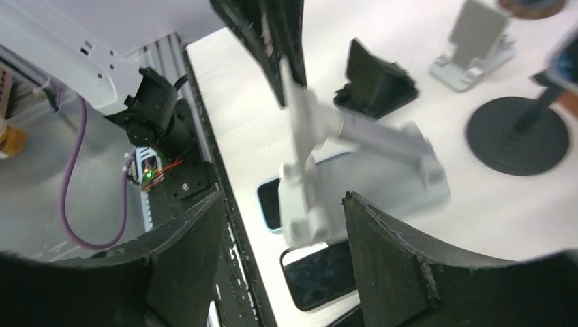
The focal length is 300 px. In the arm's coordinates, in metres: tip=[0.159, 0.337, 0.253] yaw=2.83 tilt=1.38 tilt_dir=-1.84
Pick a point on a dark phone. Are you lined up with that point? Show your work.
Dark phone: at (320, 277)
Spot straight below the gripper: (300, 221)
Offset right in the image ≈ -0.013 m (measured parallel to the ground, though from here the point appears right of the landing spot)
Offset up in the image ≈ -0.009 m
Image right, in the arm's axes = (cos(yaw), sin(yaw)) = (cos(2.83), sin(2.83)) = (-0.952, 0.307)
Image up, in the arm's axes = (-sin(yaw), cos(yaw)) = (-0.307, -0.952)
Move = offset right × image right + offset up × image up = -0.013 × (-0.952, 0.307) + (-0.009) × (-0.307, -0.952) = (0.015, 0.005) m
Target = tip + move = (0.159, 0.337) + (0.015, 0.005) = (0.174, 0.342) m
Length of the move = √(0.015² + 0.005²) = 0.016 m
Lined up (within 0.02 m)? 0.016 < 0.02, so yes
